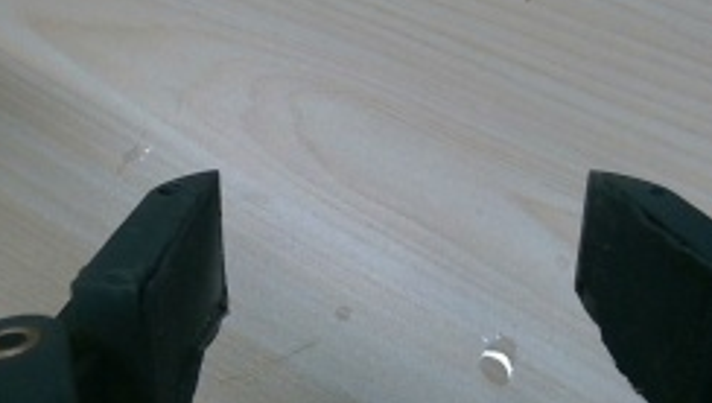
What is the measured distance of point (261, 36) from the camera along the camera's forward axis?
0.654 ft

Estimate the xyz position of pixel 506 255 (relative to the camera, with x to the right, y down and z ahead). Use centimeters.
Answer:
(3.8, 1.3, 16.2)

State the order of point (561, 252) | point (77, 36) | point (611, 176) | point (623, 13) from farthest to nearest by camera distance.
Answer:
point (623, 13), point (77, 36), point (561, 252), point (611, 176)

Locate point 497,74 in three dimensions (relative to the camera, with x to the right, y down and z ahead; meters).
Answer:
(0.044, -0.040, 0.199)

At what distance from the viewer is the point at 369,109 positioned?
186mm

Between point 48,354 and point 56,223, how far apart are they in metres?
0.10

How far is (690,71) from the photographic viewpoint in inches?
8.18

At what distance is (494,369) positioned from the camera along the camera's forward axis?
0.476 ft

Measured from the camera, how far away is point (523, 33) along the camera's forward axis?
0.21 m

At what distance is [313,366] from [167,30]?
0.12m

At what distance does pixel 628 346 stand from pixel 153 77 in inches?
5.88

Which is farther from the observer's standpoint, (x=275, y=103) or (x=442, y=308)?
(x=275, y=103)

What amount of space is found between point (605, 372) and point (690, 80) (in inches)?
4.35

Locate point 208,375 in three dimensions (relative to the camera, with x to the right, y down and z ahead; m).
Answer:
(-0.032, 0.038, 0.139)

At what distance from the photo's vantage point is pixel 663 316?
0.08m

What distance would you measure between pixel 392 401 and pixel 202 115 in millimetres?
94

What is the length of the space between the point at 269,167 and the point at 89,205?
0.154 ft

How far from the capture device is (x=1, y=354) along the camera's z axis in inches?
2.47

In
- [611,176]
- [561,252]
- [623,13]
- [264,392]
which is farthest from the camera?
[623,13]

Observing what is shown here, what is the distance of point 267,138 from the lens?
6.94 inches

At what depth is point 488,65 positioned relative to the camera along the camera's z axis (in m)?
0.20

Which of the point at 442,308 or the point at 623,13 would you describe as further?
the point at 623,13

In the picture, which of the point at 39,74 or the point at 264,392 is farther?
the point at 39,74
